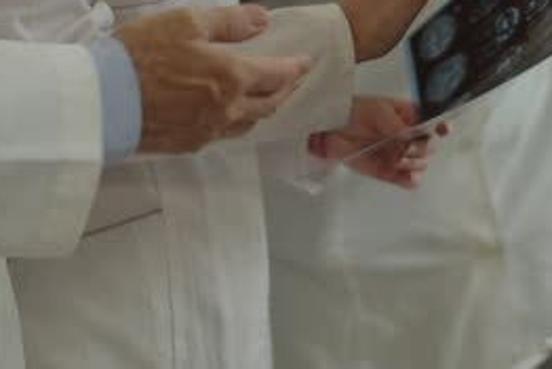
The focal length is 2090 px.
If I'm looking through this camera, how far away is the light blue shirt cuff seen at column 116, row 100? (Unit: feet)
4.0 feet

